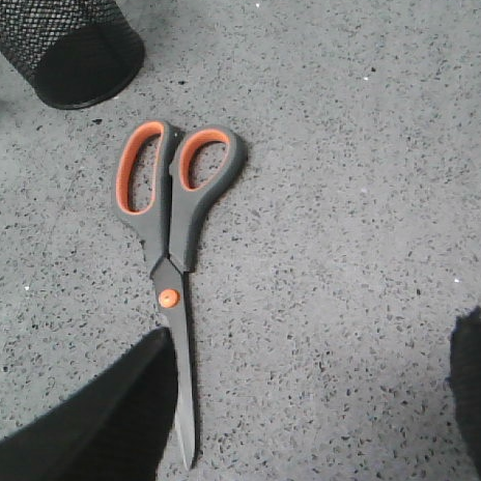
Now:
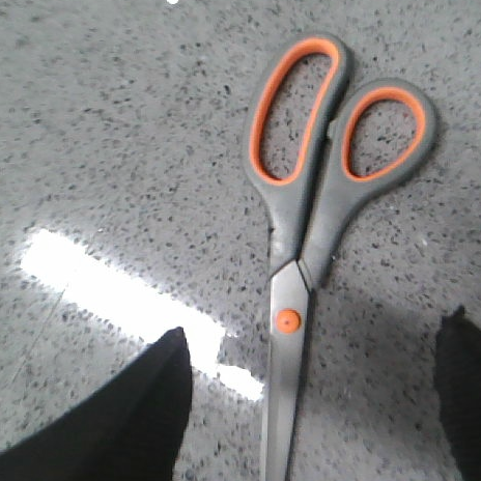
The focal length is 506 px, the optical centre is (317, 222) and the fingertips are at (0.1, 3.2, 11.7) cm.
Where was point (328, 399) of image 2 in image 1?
[217, 346]
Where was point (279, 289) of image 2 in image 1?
[158, 281]
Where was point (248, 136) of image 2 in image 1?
[116, 194]
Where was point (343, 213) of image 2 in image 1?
[190, 212]
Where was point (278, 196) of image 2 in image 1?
[143, 220]
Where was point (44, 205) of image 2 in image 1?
out of view
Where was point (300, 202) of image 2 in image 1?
[159, 217]
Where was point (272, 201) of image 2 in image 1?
[138, 224]
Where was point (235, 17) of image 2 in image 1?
[98, 138]
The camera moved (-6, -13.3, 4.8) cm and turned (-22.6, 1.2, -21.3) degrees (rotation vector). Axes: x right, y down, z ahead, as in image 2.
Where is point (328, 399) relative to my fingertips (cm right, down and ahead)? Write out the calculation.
Same point in image 1: (217, 346)
Lens distortion: small
With the camera's turn undone = (217, 346) rotated by (22.6, -1.2, 21.3) degrees = (205, 101)
Disparity in y = 101 - 399 = -298 px
Pixels from centre = 101 - 222 = -121 px
Depth = (focal length * move down - pixels from centre * move ahead) / disparity = (506 * (-13.3) - (-121) * 4.8) / (-298) = (-6729.8 - (-580.8)) / (-298) = -6149 / (-298) = 20.6 cm
Right of the camera = (x - centre x) * depth / focal length = (328 - 317) * 20.6 / 506 = 0.4 cm
Down from the camera = (y - centre y) * depth / focal length = (399 - 222) * 20.6 / 506 = 7.2 cm
From the fingertips = (right, down, depth) - fingertips = (0.4, 7.2, 20.6) - (0.1, 3.2, 11.7) = (0.3, 4.0, 8.9) cm
Is that point where the fingertips would close? no
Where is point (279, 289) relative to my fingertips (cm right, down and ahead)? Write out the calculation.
Same point in image 1: (158, 281)
Lens distortion: small
With the camera's turn undone = (158, 281) rotated by (22.6, -1.2, 21.3) degrees = (164, 12)
Disparity in y = 12 - 289 = -277 px
Pixels from centre = 12 - 222 = -210 px
Depth = (focal length * move down - pixels from centre * move ahead) / disparity = (506 * (-13.3) - (-210) * 4.8) / (-277) = (-6729.8 - (-1008)) / (-277) = -5721.8 / (-277) = 20.7 cm
Right of the camera = (x - centre x) * depth / focal length = (279 - 317) * 20.7 / 506 = -1.6 cm
Down from the camera = (y - centre y) * depth / focal length = (289 - 222) * 20.7 / 506 = 2.7 cm
From the fingertips = (right, down, depth) - fingertips = (-1.6, 2.7, 20.7) - (0.1, 3.2, 11.7) = (-1.7, -0.5, 9.0) cm
Is that point where the fingertips would close? no
